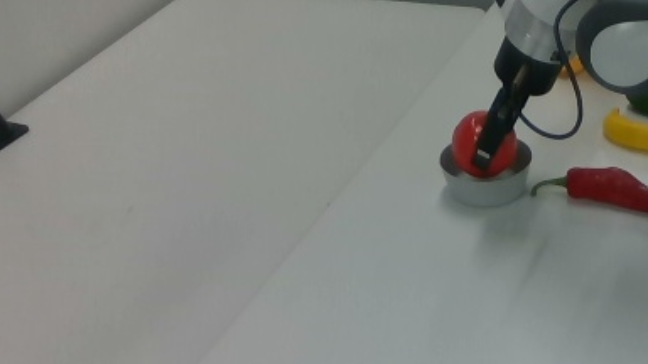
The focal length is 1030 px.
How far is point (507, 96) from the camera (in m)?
1.171
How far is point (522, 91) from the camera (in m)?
1.162
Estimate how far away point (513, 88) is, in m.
1.161
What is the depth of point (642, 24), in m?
0.969
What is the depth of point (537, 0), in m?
1.082
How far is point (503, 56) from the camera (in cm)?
115.4
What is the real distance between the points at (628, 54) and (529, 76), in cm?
18.6
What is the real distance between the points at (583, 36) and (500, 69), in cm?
17.3
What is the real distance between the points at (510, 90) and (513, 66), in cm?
3.1
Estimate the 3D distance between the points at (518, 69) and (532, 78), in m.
0.018
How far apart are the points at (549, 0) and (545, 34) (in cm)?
3.8
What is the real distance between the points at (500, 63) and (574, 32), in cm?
10.1
